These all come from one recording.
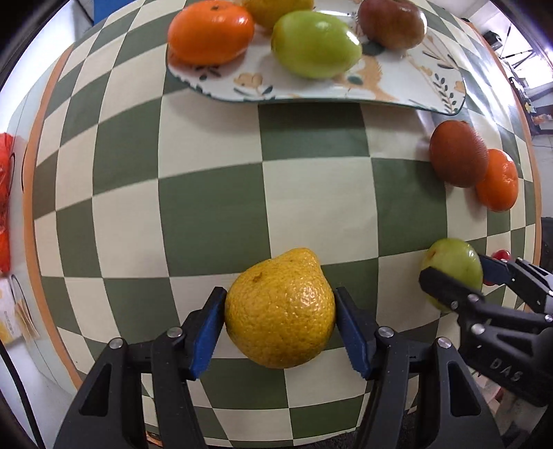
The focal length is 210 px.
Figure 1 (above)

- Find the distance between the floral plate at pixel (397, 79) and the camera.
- ~12.3 cm.
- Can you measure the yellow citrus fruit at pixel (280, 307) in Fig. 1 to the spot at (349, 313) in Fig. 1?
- ~3.2 cm.
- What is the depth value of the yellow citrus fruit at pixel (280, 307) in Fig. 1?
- ~8.3 cm.
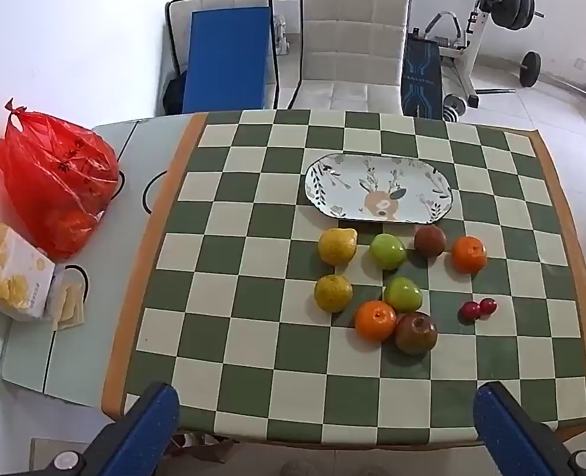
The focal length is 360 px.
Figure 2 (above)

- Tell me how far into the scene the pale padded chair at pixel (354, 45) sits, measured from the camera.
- ~120.9 cm.
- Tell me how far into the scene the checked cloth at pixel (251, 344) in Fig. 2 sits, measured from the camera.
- ~51.9 cm.
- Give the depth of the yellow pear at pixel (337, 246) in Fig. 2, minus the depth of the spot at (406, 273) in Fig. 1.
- 40.8 cm.
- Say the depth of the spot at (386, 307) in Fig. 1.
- ~14.7 cm.
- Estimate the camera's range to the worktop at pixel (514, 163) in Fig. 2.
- ~68.7 cm.
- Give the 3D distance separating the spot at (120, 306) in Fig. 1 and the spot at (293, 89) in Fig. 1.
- ~22.1 cm.
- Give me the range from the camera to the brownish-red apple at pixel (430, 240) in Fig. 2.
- ~54.2 cm.
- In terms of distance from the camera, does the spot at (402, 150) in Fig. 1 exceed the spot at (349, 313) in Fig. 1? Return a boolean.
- True
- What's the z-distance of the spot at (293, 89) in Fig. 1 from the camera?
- ~11.6 cm.
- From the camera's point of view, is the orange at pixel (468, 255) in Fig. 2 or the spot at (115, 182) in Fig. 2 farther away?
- The spot at (115, 182) in Fig. 2.
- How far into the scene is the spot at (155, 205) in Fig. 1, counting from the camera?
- ~13.5 cm.
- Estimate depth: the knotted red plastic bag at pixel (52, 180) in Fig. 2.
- ~53.2 cm.
